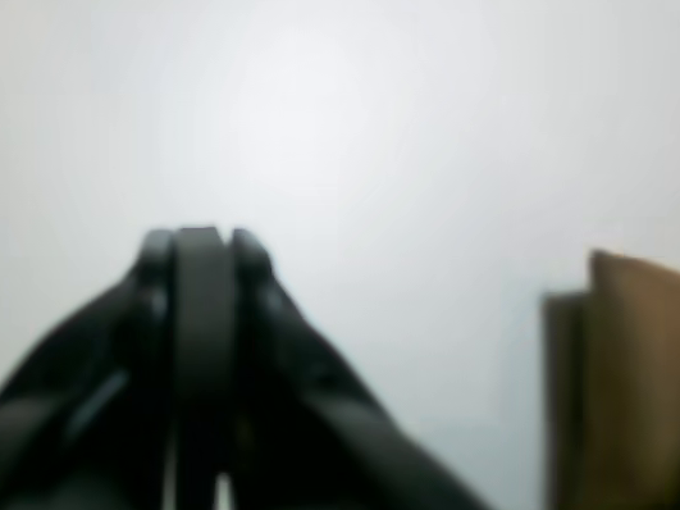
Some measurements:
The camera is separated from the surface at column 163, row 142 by 189 millimetres.
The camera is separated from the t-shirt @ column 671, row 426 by 188 millimetres.
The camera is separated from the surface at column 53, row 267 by 167 millimetres.
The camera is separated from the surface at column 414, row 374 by 194 millimetres.
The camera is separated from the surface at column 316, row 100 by 210 millimetres.
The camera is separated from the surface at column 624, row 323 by 197 millimetres.
